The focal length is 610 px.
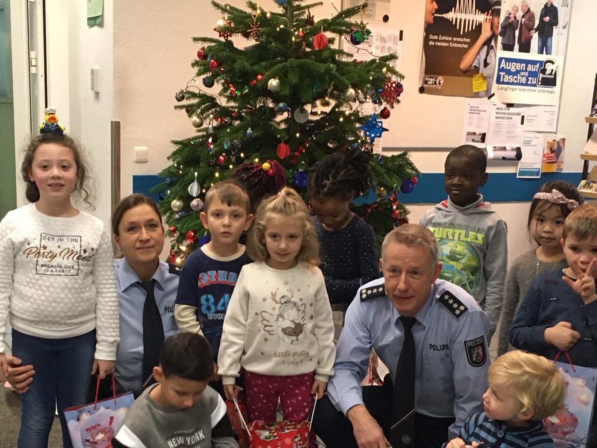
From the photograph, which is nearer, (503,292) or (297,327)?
(297,327)

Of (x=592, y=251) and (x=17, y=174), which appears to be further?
(x=17, y=174)

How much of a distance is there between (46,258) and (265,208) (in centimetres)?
73

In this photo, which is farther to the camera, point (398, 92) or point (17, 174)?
point (17, 174)

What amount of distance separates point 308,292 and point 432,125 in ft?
10.5

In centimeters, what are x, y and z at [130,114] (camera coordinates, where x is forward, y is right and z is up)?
(378, -103, 67)

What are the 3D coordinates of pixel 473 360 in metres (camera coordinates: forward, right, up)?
(2.05, 0.59, -0.46)

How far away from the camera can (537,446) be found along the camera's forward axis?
1.71 metres

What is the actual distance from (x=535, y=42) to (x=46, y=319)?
4704 mm

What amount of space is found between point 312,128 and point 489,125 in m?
2.64

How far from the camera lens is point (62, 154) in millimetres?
2018

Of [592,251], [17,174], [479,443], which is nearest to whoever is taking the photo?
[479,443]

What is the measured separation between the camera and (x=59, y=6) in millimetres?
4303

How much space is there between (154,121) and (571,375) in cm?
280

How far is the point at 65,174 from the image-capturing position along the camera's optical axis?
1993mm

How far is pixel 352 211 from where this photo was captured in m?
2.95

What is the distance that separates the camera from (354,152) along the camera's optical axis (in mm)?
2686

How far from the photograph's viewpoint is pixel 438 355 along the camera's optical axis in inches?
83.2

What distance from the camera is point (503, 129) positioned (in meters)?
5.23

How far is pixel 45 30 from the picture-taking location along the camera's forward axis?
14.4ft

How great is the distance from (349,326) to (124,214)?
35.3 inches

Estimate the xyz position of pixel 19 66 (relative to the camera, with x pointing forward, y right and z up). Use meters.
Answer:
(4.47, -2.03, 1.15)

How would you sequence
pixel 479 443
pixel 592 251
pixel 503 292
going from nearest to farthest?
1. pixel 479 443
2. pixel 592 251
3. pixel 503 292
